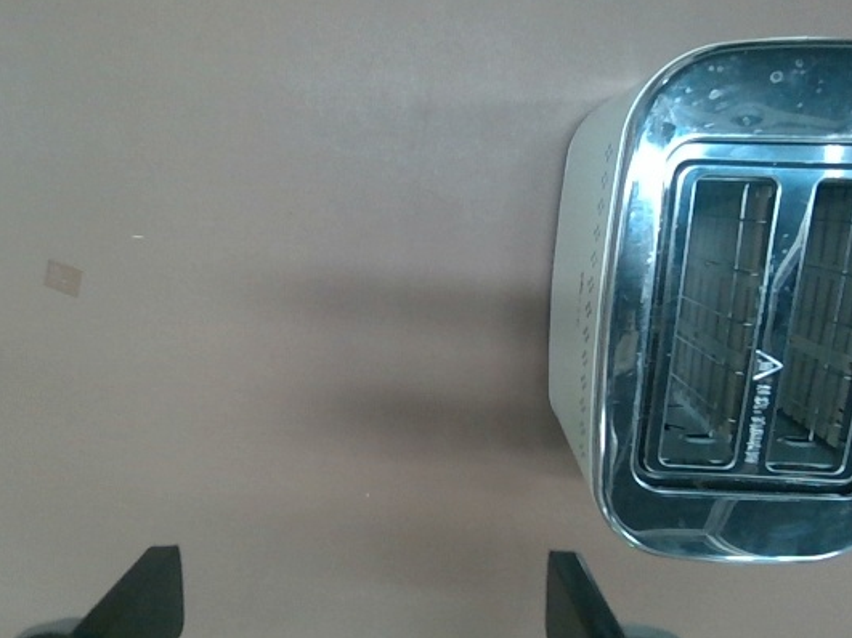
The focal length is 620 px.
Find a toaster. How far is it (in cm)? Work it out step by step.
Position in the image: (737, 393)
Endpoints: (734, 44), (734, 560)
Size in pixels = 560 - 44 = 516 px
True size ≈ 24.6 cm
Distance = focal length × true size / size in pixels = 620 × 24.6 / 516 = 29.6 cm
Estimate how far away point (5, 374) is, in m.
0.517
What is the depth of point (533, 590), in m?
0.531
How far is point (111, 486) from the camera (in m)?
0.535
